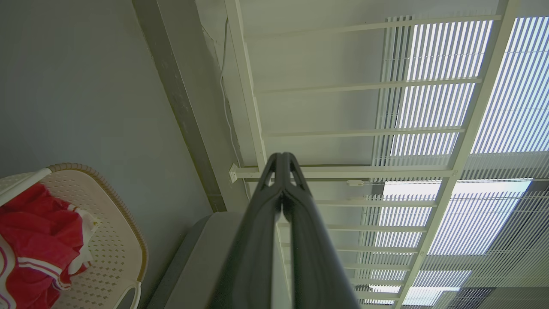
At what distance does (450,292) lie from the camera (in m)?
1.456

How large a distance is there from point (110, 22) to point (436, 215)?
1.443m

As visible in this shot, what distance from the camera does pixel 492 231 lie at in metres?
1.141

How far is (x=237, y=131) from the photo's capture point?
1118mm

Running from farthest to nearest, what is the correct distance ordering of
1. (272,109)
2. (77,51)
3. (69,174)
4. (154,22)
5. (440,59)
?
(272,109)
(440,59)
(154,22)
(77,51)
(69,174)

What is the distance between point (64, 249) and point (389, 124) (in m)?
1.050

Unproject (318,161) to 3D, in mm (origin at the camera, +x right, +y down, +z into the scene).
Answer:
(238, 76, 1102)

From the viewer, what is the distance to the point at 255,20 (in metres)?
0.844

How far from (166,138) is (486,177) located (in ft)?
4.861

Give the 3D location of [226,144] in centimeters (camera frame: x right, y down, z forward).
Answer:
(-22.3, -1.3, 98.8)

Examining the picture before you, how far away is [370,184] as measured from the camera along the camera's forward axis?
3.423 feet

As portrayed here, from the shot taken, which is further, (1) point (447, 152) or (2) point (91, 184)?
(1) point (447, 152)

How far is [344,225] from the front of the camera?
1.168m

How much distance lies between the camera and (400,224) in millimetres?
1131

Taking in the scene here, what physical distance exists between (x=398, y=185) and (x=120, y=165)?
1132 millimetres

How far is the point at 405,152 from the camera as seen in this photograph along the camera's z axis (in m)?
0.932

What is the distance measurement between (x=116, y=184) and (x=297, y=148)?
2.580 feet

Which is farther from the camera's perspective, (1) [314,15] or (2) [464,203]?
(2) [464,203]

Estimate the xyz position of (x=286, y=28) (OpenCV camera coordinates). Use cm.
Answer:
(5.3, -48.7, 85.1)

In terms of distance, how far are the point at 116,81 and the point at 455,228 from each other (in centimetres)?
172.4

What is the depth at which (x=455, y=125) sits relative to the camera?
808 millimetres

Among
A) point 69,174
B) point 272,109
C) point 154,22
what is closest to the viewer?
point 69,174
